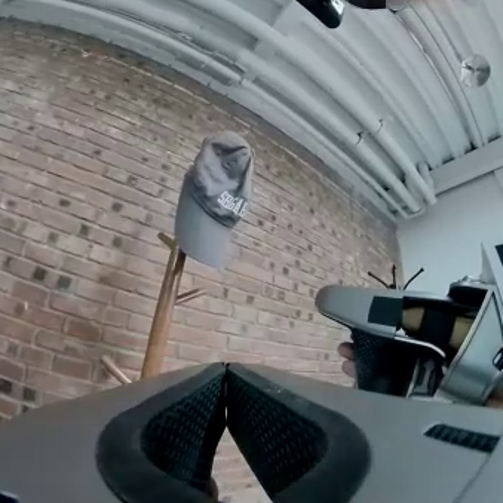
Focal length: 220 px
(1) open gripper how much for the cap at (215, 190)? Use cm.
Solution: 11.4 cm
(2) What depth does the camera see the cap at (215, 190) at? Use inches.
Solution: 14.4 in
